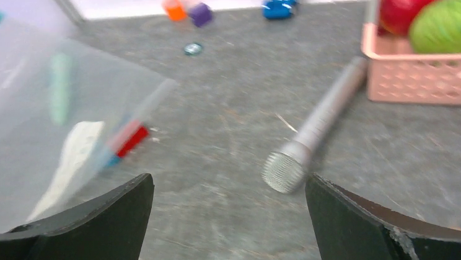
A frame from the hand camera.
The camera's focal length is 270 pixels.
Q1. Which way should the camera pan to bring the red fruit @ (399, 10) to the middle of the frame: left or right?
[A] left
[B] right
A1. B

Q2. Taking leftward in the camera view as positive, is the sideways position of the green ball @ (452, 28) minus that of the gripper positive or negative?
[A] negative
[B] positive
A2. A

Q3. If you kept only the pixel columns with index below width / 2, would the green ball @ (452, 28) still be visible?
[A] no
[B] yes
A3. A

